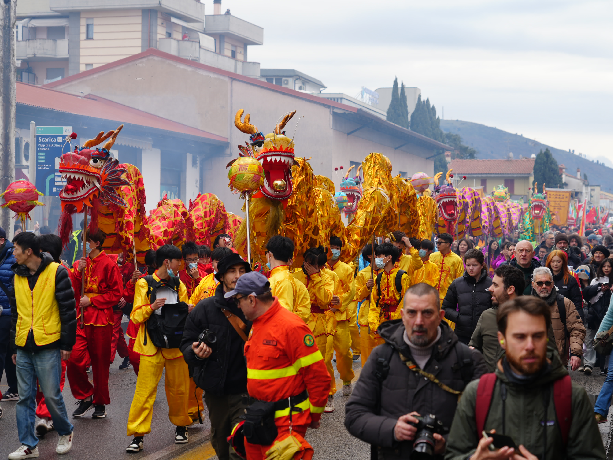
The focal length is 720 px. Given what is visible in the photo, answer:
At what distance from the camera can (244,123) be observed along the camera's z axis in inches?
306

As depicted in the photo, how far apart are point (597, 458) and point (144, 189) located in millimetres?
7585

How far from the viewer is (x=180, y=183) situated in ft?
82.7

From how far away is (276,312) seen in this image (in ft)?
14.1

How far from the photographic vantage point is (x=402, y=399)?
3.35 m

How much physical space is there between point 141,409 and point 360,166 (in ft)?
48.3

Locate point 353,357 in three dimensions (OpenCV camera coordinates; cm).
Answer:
(73, 198, 1121)

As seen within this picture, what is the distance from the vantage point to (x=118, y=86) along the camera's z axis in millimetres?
29922

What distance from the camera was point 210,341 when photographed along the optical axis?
15.6 feet

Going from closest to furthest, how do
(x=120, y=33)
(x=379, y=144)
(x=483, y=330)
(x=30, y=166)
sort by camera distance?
(x=483, y=330), (x=30, y=166), (x=379, y=144), (x=120, y=33)

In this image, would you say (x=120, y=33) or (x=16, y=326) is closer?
(x=16, y=326)

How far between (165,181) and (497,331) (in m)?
20.3

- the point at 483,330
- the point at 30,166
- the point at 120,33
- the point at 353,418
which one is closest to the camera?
the point at 353,418

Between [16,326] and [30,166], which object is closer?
[16,326]

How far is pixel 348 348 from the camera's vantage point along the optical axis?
8561 mm

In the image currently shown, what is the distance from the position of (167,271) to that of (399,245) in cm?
425

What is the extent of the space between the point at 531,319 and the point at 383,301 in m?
5.57

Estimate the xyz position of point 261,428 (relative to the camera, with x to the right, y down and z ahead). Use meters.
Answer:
(-0.25, 1.12, 4.09)

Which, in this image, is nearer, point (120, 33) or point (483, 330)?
point (483, 330)

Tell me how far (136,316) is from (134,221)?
2.83m

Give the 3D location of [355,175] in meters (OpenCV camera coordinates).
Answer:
(1.54, -1.69, 22.52)

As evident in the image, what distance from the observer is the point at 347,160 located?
29351 millimetres

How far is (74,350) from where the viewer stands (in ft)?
23.8
